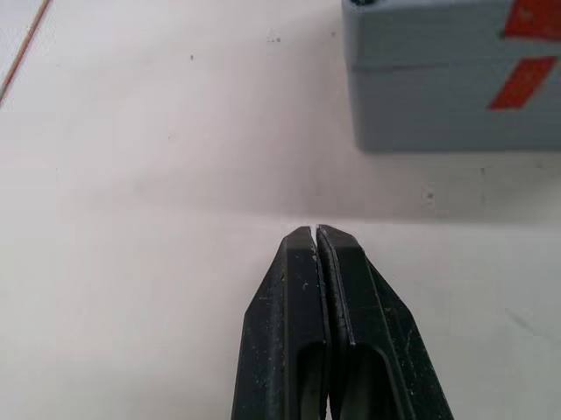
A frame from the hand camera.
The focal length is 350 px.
Along the camera's viewing axis, the spot at pixel column 469, row 189 is 0.100 m out.
From the look of it, the spot at pixel column 8, row 108 is 0.167 m from the camera.
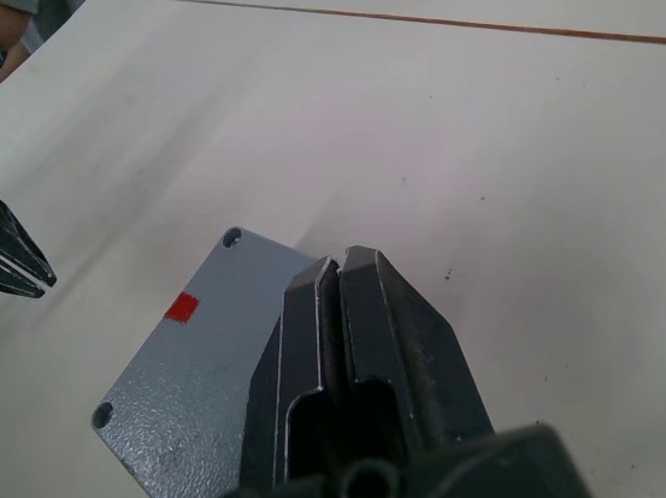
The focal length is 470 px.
Along the camera's viewing axis, the spot at pixel column 27, row 280 is 0.156 m out.
From the look of it, the spot at pixel column 399, row 212 is 0.191 m from the camera.
